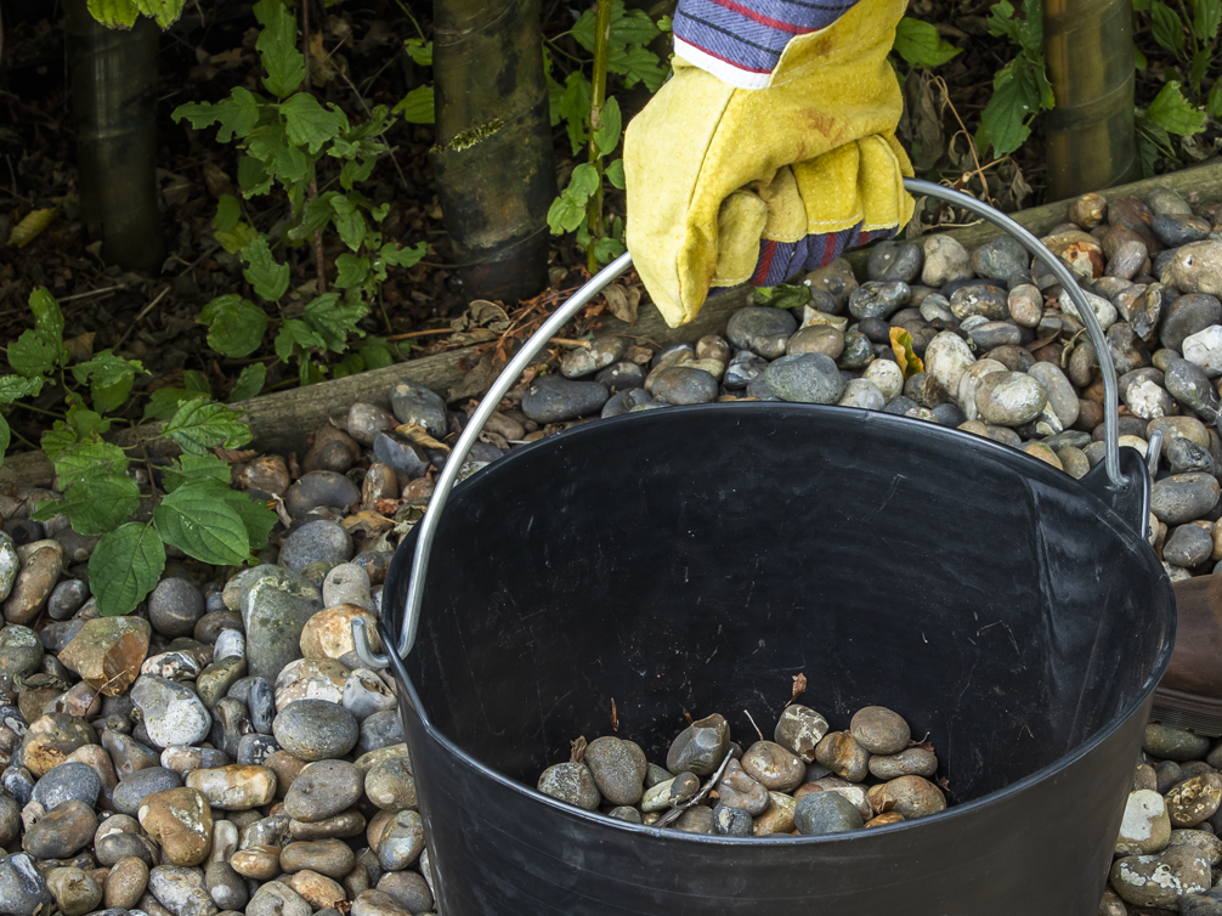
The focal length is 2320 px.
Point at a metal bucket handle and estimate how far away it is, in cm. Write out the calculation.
Position in the image: (615, 271)
Opposite edges: (352, 627), (1093, 312)
Size in the image = sqrt((1093 - 352)^2 + (627 - 312)^2) = 805 px
Real size: about 37.5 cm
Distance from the camera = focal length * real size / size in the image = 2320 * 37.5 / 805 = 108.1 cm
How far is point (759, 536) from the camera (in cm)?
134.3
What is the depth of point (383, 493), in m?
1.701
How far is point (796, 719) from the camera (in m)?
1.432
